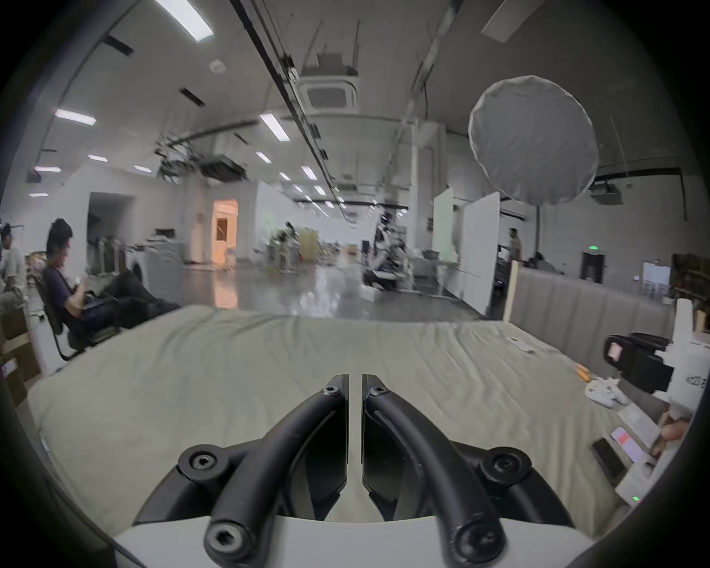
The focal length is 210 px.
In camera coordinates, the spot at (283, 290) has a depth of 3782 millimetres.
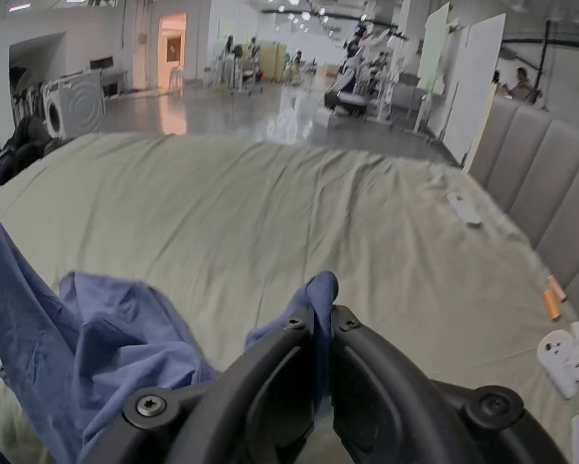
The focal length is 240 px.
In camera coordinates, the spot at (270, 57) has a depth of 5497 millimetres.
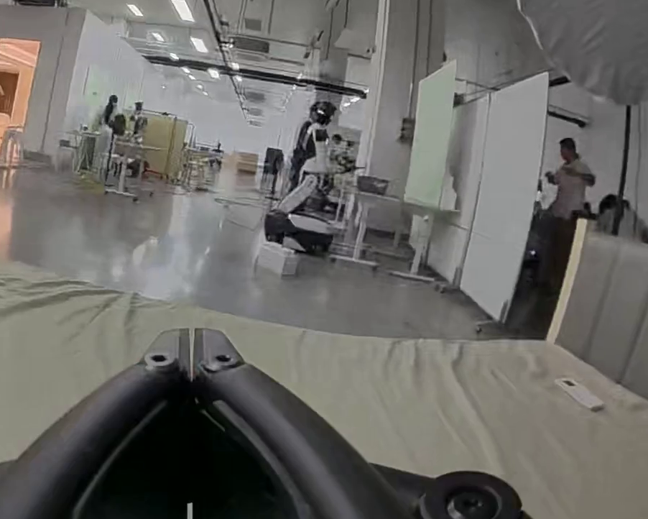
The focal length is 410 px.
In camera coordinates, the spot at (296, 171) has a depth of 4522 millimetres.
